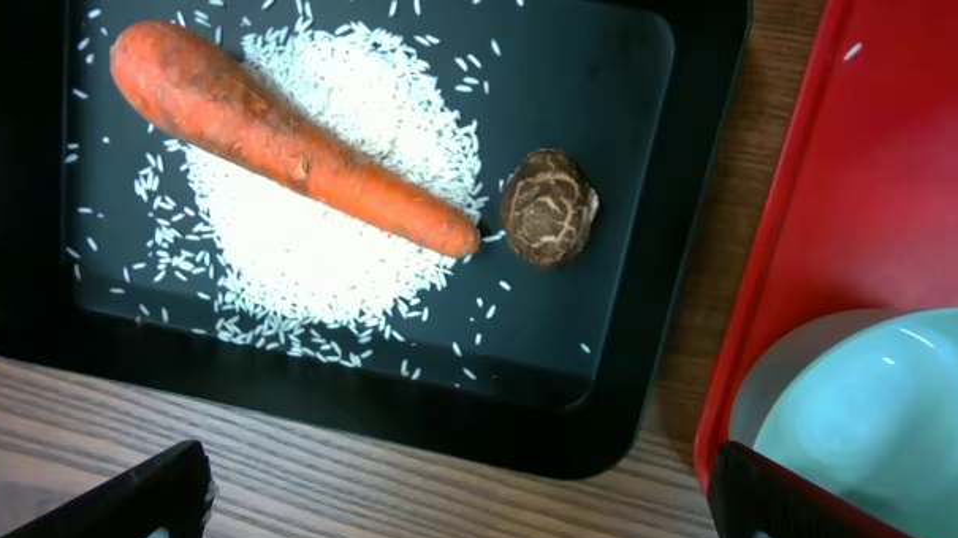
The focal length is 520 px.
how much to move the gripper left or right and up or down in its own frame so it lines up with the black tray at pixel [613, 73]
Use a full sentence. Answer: The gripper should go 0.058 meters to the right and 0.059 meters up.
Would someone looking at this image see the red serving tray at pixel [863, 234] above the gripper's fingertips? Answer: Yes.
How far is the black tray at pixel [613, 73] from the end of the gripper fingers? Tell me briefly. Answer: It's 0.165 meters.
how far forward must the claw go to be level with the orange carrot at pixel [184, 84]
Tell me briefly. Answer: The orange carrot at pixel [184, 84] is 0.116 meters ahead.
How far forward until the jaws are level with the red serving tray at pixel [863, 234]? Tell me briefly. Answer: Roughly 0.118 meters ahead of the tips.
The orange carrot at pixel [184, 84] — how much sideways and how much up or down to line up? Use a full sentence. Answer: 0.096 meters to the left and 0.057 meters up should do it.
